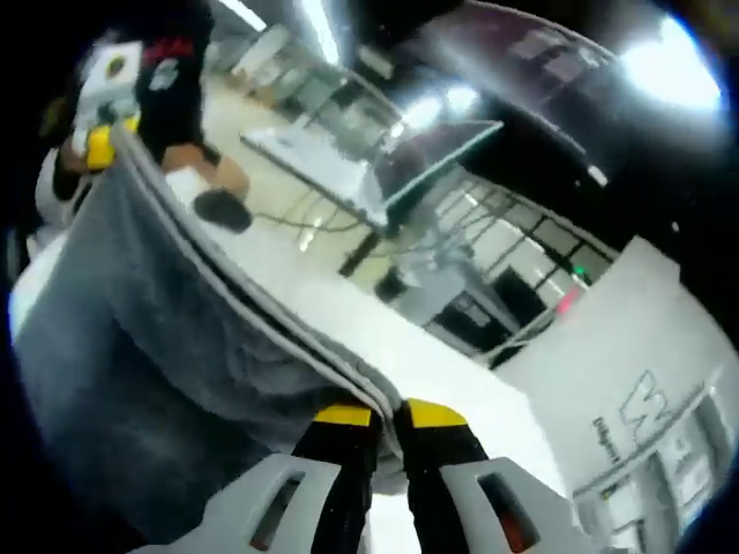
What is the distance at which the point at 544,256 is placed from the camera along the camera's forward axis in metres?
3.17

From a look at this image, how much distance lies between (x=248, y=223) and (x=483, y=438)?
0.54 metres

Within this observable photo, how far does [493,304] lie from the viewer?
2.11 m

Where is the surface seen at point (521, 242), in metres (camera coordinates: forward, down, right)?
(3.590, -0.733, 2.255)

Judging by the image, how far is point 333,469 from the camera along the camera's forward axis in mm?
52

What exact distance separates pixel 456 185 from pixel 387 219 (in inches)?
211.92

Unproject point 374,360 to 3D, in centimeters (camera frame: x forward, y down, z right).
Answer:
(33.6, 10.5, -1.5)

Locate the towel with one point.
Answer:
(140, 346)

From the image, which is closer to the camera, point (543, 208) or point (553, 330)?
point (553, 330)

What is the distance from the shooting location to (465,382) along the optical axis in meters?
0.50

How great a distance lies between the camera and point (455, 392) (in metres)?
0.43

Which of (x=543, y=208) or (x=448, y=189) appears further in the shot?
(x=448, y=189)

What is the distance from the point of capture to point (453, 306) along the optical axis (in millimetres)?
2065

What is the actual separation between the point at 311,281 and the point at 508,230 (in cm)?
432.1

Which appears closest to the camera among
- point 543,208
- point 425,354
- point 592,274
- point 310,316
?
point 310,316

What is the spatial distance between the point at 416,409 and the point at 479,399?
1.565ft

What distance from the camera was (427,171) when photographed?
1.054 feet

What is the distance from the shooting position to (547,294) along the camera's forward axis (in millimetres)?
2896
